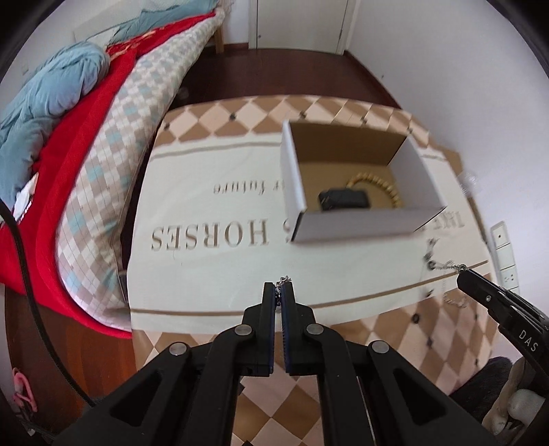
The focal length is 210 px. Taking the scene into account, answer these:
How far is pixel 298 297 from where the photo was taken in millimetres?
211

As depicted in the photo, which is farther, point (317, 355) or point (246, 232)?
point (246, 232)

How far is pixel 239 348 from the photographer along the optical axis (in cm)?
7.2

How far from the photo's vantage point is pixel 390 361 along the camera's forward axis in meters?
0.06

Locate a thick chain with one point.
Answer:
[284, 280]

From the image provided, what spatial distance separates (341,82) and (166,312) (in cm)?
165.0

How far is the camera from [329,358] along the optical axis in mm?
62

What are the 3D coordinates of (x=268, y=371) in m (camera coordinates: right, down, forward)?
(-0.003, 0.051, 0.066)

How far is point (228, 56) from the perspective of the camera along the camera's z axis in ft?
4.34

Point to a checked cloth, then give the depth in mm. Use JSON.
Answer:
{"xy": [213, 213], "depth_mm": 243}

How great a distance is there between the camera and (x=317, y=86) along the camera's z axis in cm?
113.0

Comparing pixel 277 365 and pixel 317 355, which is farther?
pixel 277 365

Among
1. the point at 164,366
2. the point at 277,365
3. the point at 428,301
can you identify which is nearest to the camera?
the point at 164,366

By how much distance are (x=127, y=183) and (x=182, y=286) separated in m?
0.23

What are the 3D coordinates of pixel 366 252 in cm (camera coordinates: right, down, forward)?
(10.7, 2.3, 23.3)

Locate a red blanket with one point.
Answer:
(69, 144)

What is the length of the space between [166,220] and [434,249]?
365 millimetres

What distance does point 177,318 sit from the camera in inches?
7.61

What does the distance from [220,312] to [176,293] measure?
53 mm

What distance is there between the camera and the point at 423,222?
0.22 meters
